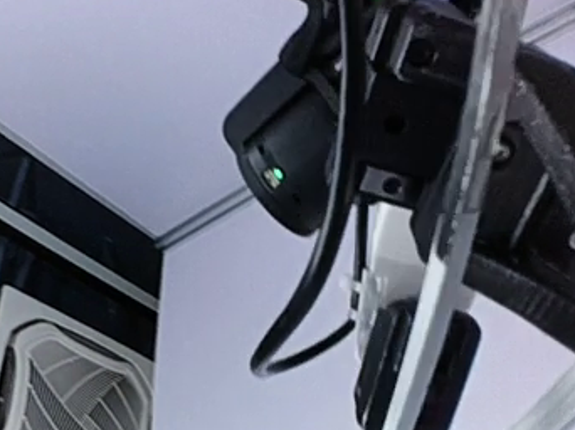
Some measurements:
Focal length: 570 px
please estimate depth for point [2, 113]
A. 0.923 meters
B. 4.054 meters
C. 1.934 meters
A. 0.923 meters
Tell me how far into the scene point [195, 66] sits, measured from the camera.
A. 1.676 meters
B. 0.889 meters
B. 0.889 meters
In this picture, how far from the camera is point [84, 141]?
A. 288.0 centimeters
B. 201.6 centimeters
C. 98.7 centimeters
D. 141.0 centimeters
C. 98.7 centimeters
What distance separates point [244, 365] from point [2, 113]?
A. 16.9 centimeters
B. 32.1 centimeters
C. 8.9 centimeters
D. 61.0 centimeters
D. 61.0 centimeters
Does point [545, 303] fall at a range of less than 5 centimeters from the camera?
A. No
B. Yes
A. No
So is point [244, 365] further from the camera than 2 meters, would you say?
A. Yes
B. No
B. No
